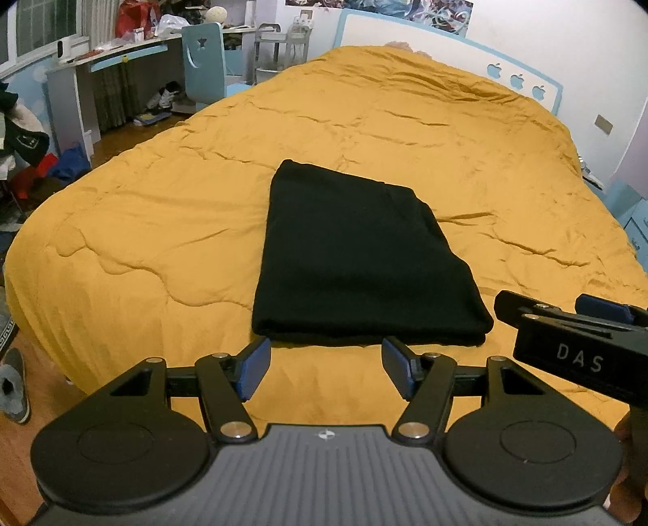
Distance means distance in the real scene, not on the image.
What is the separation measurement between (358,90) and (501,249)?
101.6 cm

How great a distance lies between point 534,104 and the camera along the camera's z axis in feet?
4.383

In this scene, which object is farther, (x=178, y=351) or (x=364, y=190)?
(x=364, y=190)

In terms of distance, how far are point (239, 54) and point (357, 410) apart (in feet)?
7.165

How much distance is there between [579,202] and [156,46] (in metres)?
2.686

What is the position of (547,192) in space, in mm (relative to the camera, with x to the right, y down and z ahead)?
(717, -240, 773)

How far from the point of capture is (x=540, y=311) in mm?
134

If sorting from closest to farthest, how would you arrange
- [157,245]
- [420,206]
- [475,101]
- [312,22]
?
[157,245], [420,206], [475,101], [312,22]

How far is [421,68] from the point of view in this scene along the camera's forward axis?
1.374 meters

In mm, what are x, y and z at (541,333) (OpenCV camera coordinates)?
(96, 30, 109)

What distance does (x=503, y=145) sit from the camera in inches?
40.82

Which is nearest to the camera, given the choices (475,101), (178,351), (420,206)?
(178,351)

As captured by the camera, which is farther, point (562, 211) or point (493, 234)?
point (562, 211)

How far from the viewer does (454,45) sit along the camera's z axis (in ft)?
4.726

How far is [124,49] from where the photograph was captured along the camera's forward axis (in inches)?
51.94

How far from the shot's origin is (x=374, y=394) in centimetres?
26.6

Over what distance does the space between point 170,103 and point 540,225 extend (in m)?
2.897

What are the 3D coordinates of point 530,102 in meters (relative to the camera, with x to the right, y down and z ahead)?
(1.248, -1.012, 1.341)

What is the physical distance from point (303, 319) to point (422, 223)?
0.913ft

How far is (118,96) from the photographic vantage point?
1.969 meters

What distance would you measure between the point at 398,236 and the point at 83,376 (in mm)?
442

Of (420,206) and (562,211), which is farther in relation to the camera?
(562,211)

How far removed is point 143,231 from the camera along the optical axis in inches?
14.03
